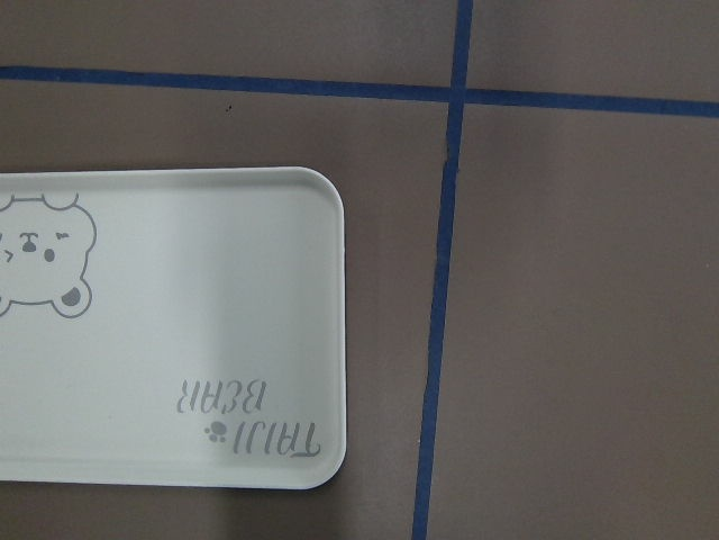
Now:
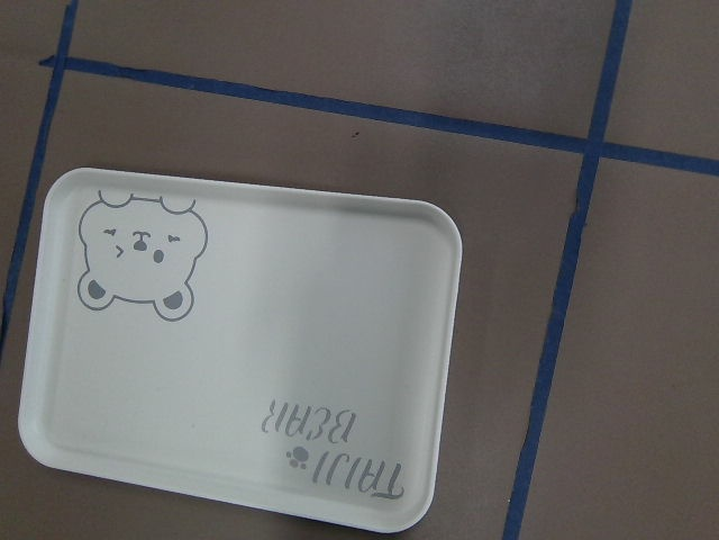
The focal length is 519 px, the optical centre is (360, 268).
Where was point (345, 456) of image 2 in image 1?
[261, 423]
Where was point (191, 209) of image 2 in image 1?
[75, 204]
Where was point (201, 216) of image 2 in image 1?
[86, 209]
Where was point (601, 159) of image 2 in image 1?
[465, 105]
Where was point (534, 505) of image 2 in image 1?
[442, 441]
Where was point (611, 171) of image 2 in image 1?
[476, 116]
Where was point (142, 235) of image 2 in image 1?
[29, 236]
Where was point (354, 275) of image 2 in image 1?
[246, 248]
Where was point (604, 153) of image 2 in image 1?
[468, 99]
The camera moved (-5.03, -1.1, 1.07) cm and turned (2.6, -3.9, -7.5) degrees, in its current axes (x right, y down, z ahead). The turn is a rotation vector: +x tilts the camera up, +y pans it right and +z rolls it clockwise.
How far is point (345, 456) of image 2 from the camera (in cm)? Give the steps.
In image 1: (261, 423)
Lens distortion: small
With the camera's turn undone = (261, 423) rotated by (-2.6, 3.9, 7.5) degrees = (275, 435)
Disparity in x = 275 − 345 = -70 px
Pixels from centre = 275 − 360 = -85 px
Depth = (focal length × move right − pixels from centre × move ahead) ÷ disparity = (519 × (-5.03) − (-85) × 1.07) ÷ (-70) = (-2610.57 − (-90.95)) ÷ (-70) = -2519.62 ÷ (-70) = 36.0 cm
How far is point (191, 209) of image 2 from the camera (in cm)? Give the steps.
In image 1: (75, 204)
Lens distortion: small
With the camera's turn undone = (75, 204) rotated by (-2.6, 3.9, 7.5) degrees = (130, 197)
Disparity in x = 130 − 191 = -61 px
Pixels from centre = 130 − 360 = -230 px
Depth = (focal length × move right − pixels from centre × move ahead) ÷ disparity = (519 × (-5.03) − (-230) × 1.07) ÷ (-61) = (-2610.57 − (-246.1)) ÷ (-61) = -2364.47 ÷ (-61) = 38.8 cm
